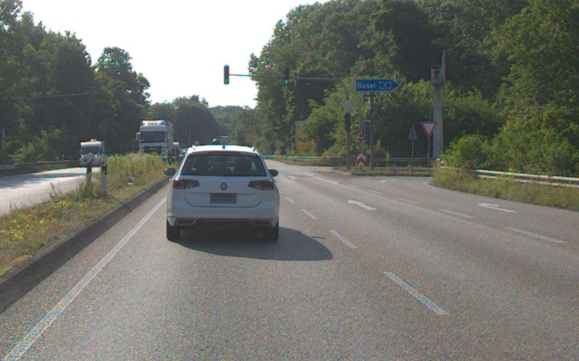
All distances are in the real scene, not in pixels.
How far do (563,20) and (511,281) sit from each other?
3607 centimetres

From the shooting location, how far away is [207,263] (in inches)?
506

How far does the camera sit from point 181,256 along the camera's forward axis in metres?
13.7

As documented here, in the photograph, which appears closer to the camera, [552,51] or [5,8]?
[552,51]

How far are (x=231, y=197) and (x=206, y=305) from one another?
4890mm

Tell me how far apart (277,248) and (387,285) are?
410 cm

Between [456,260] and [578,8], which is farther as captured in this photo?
[578,8]

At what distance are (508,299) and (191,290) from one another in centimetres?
325

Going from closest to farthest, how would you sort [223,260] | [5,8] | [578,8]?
[223,260] → [578,8] → [5,8]

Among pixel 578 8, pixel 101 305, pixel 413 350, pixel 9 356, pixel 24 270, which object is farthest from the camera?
pixel 578 8

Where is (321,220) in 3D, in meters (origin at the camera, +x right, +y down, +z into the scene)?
(0.64, 0.78, 20.55)

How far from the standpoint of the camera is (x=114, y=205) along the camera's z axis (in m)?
21.9

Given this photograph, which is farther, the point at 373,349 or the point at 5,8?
the point at 5,8

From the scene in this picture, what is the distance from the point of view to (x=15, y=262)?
36.2ft

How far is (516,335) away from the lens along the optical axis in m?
8.38

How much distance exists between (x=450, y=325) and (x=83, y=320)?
3.17 m

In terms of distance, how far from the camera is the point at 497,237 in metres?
17.7

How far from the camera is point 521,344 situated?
8.00 m

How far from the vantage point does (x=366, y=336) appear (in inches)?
319

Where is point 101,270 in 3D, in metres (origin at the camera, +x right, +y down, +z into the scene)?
(-2.25, 1.03, 11.85)

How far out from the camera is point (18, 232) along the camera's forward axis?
14.2 metres

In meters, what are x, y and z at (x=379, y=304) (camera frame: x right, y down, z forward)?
(0.87, 1.14, 9.77)

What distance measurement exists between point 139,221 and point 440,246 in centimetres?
658
